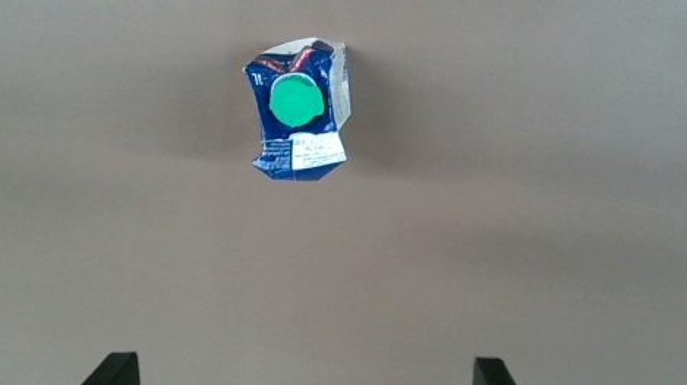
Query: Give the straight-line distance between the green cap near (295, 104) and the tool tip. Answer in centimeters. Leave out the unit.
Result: 22.2
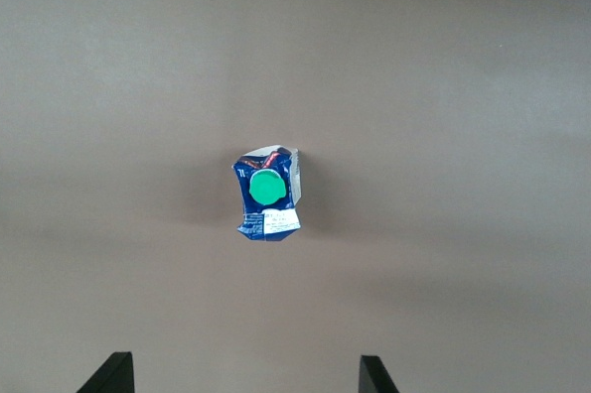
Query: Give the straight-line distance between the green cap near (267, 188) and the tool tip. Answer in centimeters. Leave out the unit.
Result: 22.4
